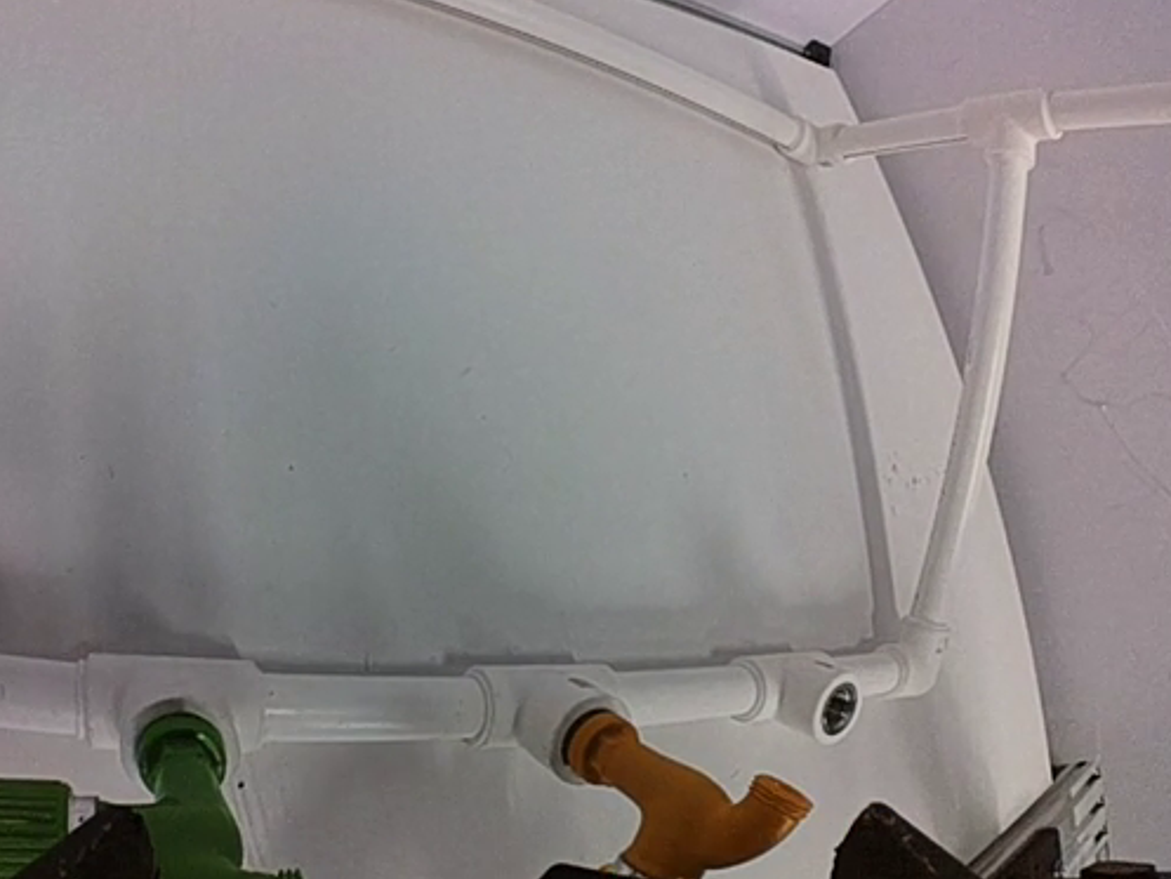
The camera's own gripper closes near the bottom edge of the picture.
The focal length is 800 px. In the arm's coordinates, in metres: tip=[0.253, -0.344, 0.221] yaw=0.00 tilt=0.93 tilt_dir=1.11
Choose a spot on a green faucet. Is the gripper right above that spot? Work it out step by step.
Green faucet: pixel (8, 823)
Where the gripper would land: (237, 777)
Error right in the picture ≈ -0.065 m
Error up in the picture ≈ -0.010 m
Picture right, in the arm's axes = (cos(yaw), sin(yaw)) = (cos(0.00), sin(0.00)) = (1.000, 0.000)
Picture up, in the arm's axes = (-sin(yaw), cos(yaw)) = (0.000, 1.000)
Move = error right × picture right + error up × picture up = -0.065 × (1.000, 0.000) + (-0.010) × (0.000, 1.000) = (-0.065, -0.010) m
Target = tip + move = (0.253, -0.344) + (-0.065, -0.010) = (0.188, -0.354) m
Distance to move = √((-0.065)² + (-0.010)²) = 0.066 m
Lined up (within 0.02 m)? 0.066 ≥ 0.02, so no
